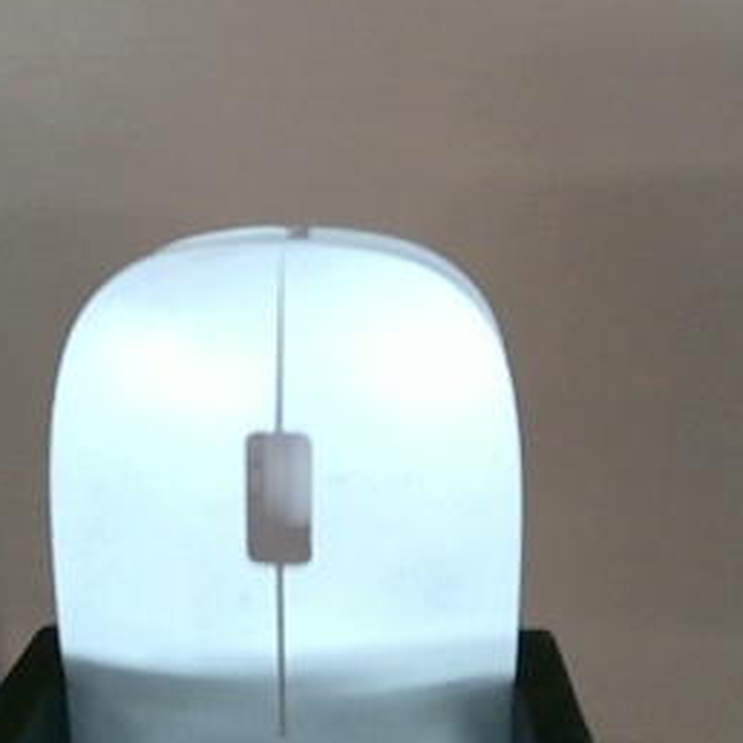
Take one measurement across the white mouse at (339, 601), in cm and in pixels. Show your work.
Actual size ≈ 5.3 cm
Endpoints: (59, 601), (516, 601)
Size in pixels = 516 - 59 = 457 px
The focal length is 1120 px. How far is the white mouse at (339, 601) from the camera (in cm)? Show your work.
Depth = focal length × actual size / size in pixels = 1120 × 5.3 / 457 = 13.0 cm
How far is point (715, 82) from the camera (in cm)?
25.6
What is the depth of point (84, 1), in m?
0.265
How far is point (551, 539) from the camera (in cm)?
28.5
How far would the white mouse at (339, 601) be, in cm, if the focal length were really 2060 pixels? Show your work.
Depth = focal length × actual size / size in pixels = 2060 × 5.3 / 457 = 23.9 cm
